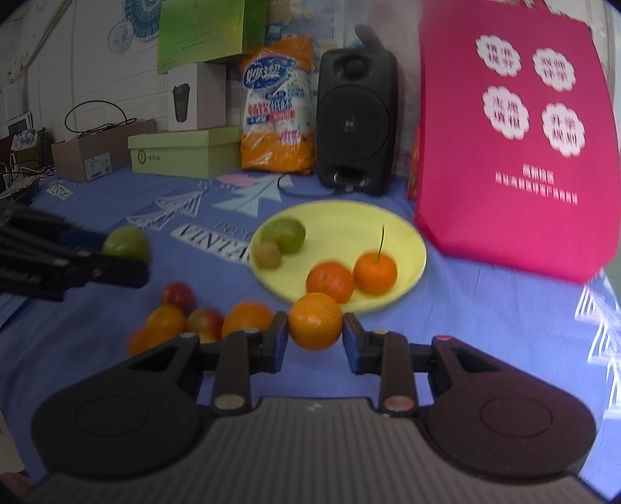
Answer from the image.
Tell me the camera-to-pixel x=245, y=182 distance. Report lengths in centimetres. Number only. 50.3
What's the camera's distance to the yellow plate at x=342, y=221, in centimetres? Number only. 36.7
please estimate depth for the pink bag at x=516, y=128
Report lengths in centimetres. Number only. 26.8
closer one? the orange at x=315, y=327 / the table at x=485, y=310 orange
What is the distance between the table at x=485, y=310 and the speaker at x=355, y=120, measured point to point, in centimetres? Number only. 31.4
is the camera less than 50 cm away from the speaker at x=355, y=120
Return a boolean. true
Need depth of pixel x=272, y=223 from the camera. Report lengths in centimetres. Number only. 31.0
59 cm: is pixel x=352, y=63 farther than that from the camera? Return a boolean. false
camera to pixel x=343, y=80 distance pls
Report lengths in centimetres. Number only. 37.9
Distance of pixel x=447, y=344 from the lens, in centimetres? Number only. 8.3
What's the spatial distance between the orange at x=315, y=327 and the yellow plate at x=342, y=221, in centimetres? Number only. 25.6
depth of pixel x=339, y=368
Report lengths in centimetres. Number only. 19.4
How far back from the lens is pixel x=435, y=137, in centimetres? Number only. 28.6
